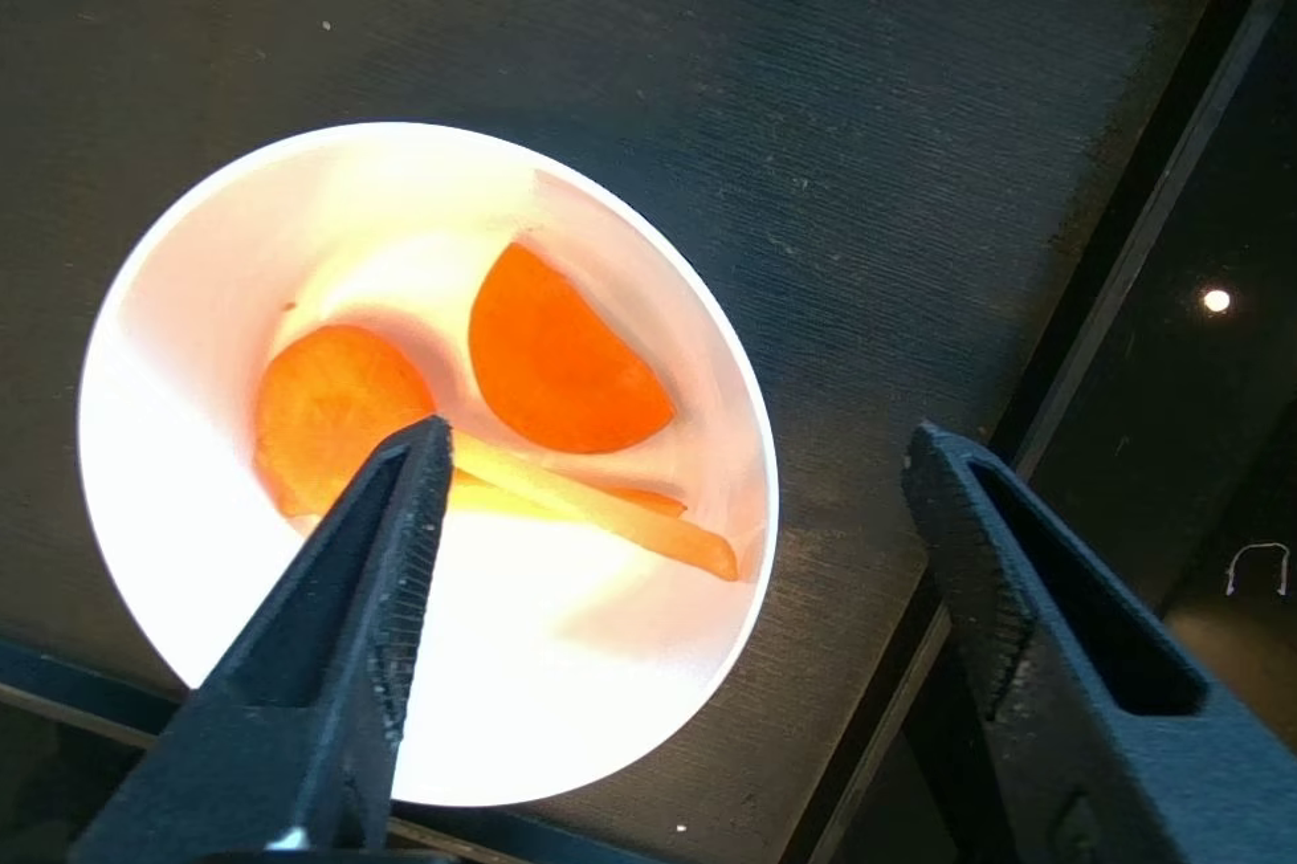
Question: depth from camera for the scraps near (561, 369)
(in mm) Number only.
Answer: 179

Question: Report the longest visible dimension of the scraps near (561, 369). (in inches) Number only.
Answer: 1.7

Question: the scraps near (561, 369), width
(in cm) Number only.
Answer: 3.1

